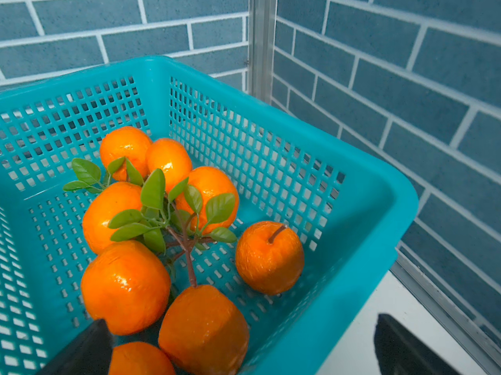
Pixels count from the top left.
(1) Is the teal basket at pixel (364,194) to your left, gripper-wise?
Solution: Nope.
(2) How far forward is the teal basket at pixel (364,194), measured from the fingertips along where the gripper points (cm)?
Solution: 10.5 centimeters or so.
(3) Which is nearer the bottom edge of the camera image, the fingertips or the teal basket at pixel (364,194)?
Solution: The fingertips are closer to the bottom edge than the teal basket at pixel (364,194).
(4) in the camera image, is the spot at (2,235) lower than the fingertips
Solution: Nope.
